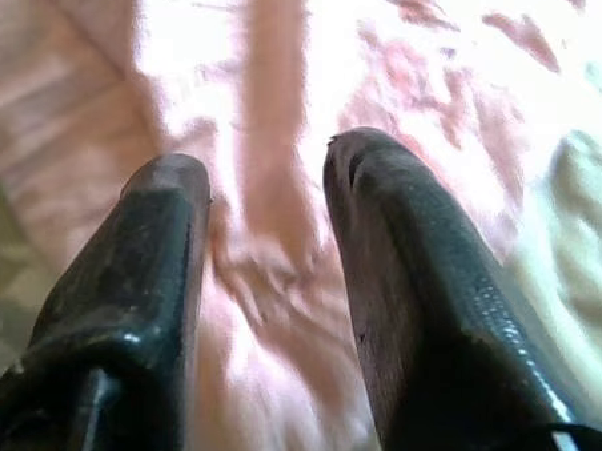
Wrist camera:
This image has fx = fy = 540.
**Question:** In three-dimensional space, how far apart are the point at (548, 17) and the point at (325, 133)?
**Answer:** Roughly 113 mm.

**Question:** In three-dimensional space, how far apart are the point at (67, 111) and the point at (72, 28)?
**Answer:** Roughly 30 mm.

**Question:** In three-dimensional space, how far apart are the point at (293, 131) and the point at (208, 125)?
**Answer:** Roughly 29 mm.

